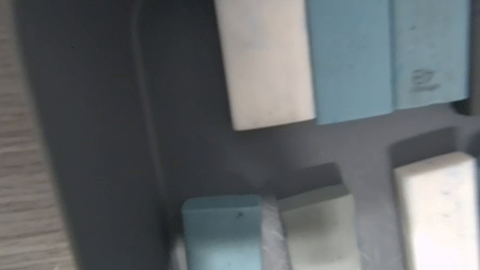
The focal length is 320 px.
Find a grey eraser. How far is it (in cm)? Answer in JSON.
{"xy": [323, 256], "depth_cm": 11.3}
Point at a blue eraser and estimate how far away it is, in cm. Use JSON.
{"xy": [223, 261], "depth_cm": 10.6}
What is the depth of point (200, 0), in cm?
9.4
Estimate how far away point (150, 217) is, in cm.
9.5
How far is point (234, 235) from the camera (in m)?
0.105
